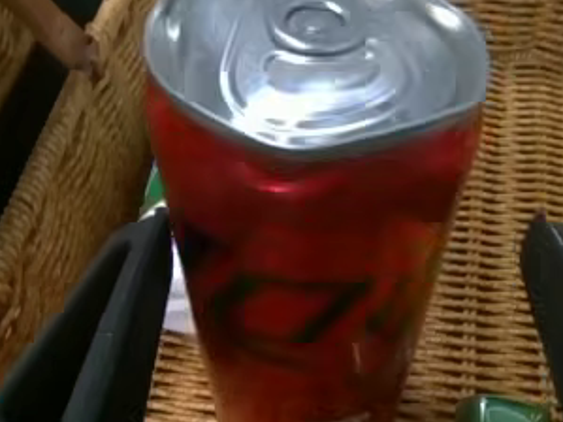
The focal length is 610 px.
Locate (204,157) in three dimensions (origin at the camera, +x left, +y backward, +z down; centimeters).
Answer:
(1.1, -9.1, -0.8)

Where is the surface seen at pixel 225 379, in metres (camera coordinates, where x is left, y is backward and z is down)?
(0.013, -0.139, 0.039)

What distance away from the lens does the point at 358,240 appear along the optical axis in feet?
0.310

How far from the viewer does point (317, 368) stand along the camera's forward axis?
0.122 meters

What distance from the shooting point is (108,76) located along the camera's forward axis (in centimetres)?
23.9

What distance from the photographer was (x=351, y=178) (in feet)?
0.284

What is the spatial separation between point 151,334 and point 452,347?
0.494 ft

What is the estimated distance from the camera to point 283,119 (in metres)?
0.085

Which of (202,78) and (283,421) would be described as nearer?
(202,78)

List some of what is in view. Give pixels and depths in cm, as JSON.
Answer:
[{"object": "tall red can", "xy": [315, 204], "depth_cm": 8.9}]

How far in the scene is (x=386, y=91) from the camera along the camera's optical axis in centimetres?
8.7

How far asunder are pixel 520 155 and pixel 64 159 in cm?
19.1

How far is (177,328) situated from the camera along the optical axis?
23.0cm

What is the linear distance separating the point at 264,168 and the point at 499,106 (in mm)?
230

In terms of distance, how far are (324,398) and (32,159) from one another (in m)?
0.130

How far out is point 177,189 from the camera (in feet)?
0.331

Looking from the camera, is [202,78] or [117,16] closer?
[202,78]

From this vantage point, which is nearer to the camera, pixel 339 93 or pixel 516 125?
pixel 339 93
